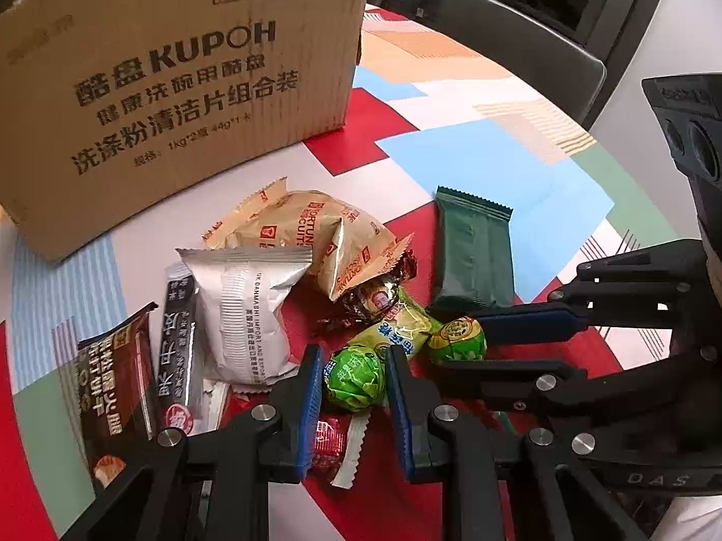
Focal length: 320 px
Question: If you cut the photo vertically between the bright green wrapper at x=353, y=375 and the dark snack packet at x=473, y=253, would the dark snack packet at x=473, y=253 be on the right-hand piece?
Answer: Yes

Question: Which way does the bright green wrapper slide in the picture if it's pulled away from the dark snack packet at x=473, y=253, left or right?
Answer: Left

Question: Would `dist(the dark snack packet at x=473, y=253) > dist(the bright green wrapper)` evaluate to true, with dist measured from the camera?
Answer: Yes

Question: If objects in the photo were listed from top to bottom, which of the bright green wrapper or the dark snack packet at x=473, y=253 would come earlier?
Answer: The dark snack packet

